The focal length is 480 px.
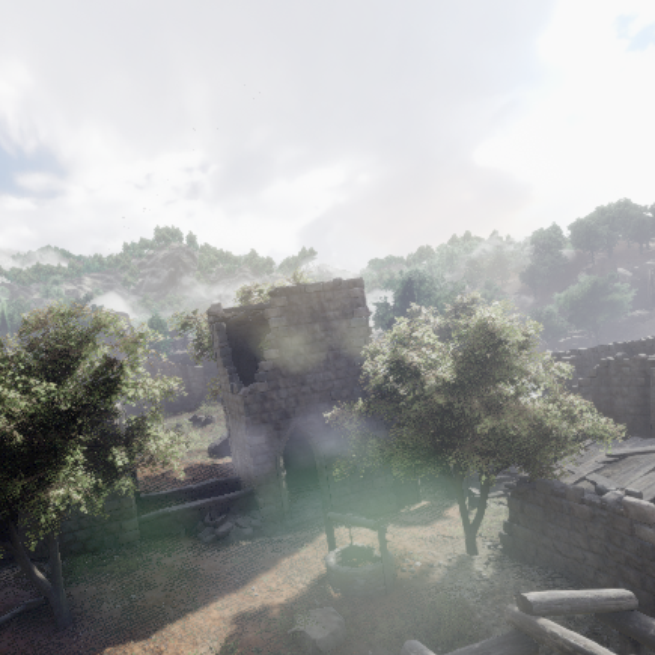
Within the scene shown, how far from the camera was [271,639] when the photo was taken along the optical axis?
10.7 meters

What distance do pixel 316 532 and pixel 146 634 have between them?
6.99 meters

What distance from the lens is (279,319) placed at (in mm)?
19711

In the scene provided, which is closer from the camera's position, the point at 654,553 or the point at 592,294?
the point at 654,553

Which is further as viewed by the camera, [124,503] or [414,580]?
[124,503]

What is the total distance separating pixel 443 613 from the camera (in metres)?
11.3

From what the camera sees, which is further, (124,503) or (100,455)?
(124,503)

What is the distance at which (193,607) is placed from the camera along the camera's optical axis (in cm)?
1209

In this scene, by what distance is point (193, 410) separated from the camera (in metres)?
51.0

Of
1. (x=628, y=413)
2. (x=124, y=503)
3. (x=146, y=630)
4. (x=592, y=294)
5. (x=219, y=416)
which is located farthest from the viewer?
(x=592, y=294)

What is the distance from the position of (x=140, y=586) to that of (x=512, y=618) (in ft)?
34.1

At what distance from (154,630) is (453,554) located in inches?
345

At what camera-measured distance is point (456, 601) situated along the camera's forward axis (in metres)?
12.1

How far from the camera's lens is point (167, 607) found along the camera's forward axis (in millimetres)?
12100

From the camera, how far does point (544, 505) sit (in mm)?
13237

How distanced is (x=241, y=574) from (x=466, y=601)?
6.60m

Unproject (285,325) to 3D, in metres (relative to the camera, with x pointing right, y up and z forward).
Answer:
(-1.78, -0.09, 19.81)

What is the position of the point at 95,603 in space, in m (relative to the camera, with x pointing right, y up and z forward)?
(-6.53, -7.77, 12.41)

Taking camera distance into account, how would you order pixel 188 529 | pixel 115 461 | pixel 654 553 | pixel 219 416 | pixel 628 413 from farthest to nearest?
1. pixel 219 416
2. pixel 628 413
3. pixel 188 529
4. pixel 115 461
5. pixel 654 553

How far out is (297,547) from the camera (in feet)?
50.9

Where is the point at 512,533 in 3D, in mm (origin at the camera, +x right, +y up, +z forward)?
(5737, -6500, 14523)

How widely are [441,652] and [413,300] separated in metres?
37.7

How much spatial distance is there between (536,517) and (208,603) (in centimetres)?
959
